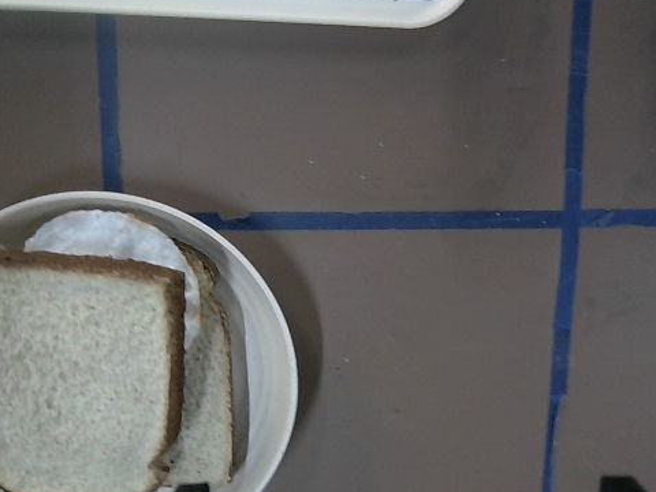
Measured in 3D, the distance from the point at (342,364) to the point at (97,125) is 7.1 inches.
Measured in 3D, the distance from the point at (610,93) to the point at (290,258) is 7.5 inches.
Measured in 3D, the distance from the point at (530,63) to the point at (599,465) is 9.1 inches.
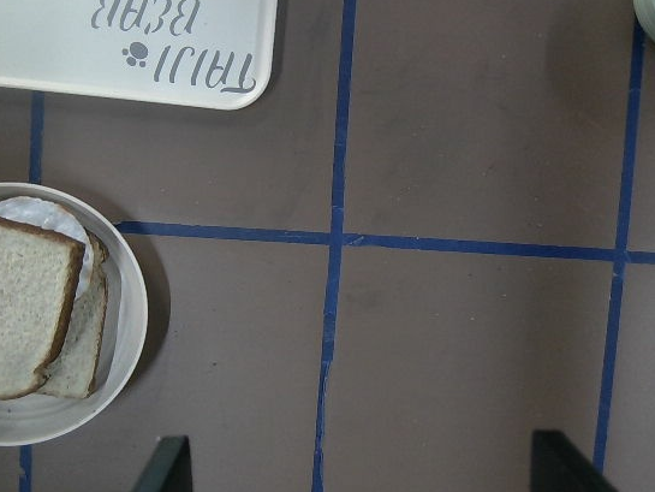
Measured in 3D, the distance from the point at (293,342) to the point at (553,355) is 8.6 inches.
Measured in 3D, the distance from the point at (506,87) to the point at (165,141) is 11.0 inches.
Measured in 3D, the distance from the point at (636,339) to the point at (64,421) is 18.8 inches.
